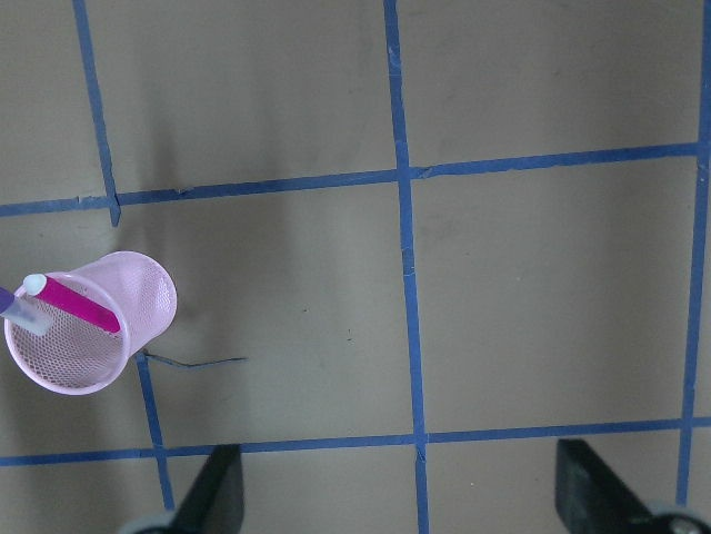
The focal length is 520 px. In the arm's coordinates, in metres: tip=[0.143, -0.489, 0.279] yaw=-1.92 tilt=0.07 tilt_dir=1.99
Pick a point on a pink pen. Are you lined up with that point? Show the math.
Pink pen: at (40, 286)
Where the gripper would land: (389, 281)
Gap right in the image ≈ -0.227 m
Gap up in the image ≈ 0.023 m
Image right, in the arm's axes = (cos(yaw), sin(yaw)) = (cos(-1.92), sin(-1.92)) = (-0.342, -0.940)
Image up, in the arm's axes = (-sin(yaw), cos(yaw)) = (0.940, -0.342)
Move = gap right · image right + gap up · image up = -0.227 · (-0.342, -0.940) + 0.023 · (0.940, -0.342) = (0.099, 0.206) m
New position = tip + move = (0.143, -0.489) + (0.099, 0.206) = (0.242, -0.283) m
Length of the move = √(0.099² + 0.206²) = 0.229 m
Lined up (within 0.02 m)? 0.229 ≥ 0.02, so no
